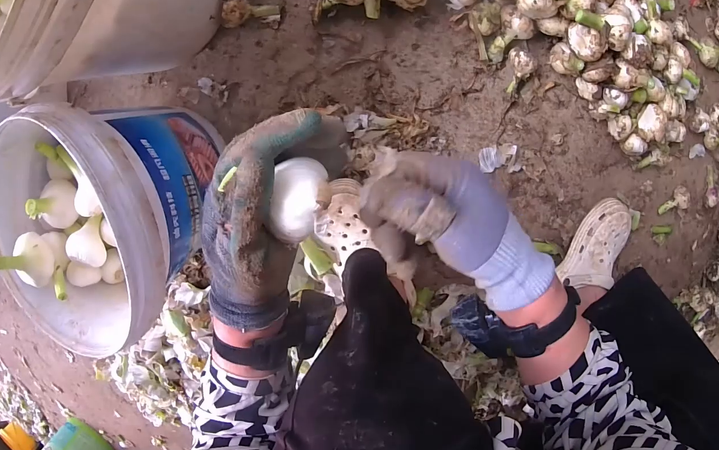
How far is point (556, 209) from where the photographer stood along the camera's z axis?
0.543 m

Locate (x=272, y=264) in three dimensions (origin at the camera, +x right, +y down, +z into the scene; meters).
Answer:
(-0.055, 0.026, 0.221)

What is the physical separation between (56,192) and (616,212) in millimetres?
821

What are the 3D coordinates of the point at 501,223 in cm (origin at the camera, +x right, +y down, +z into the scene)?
(9.1, 0.1, 21.3)

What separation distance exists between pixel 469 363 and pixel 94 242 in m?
0.621

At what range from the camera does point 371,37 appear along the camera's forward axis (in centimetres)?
44.6

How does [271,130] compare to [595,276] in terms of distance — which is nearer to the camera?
[271,130]

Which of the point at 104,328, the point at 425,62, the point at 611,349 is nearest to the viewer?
the point at 611,349

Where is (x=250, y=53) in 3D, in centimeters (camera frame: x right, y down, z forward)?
(-16.3, -25.5, 46.5)

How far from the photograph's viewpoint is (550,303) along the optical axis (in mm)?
229

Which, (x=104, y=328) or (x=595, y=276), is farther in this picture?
(x=595, y=276)

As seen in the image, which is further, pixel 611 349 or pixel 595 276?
pixel 595 276

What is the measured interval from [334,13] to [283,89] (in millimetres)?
135

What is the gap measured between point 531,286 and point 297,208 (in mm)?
168

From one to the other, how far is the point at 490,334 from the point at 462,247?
4.99 inches

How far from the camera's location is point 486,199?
21.2 centimetres

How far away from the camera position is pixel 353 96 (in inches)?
18.94

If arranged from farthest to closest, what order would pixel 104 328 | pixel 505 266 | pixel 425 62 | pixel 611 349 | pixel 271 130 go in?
pixel 425 62, pixel 104 328, pixel 611 349, pixel 505 266, pixel 271 130

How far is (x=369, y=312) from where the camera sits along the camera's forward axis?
0.313m

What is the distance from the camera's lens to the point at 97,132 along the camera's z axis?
23.9cm

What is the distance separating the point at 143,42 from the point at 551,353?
52.7cm

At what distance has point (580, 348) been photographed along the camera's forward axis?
9.32 inches

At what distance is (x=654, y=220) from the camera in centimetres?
54.6
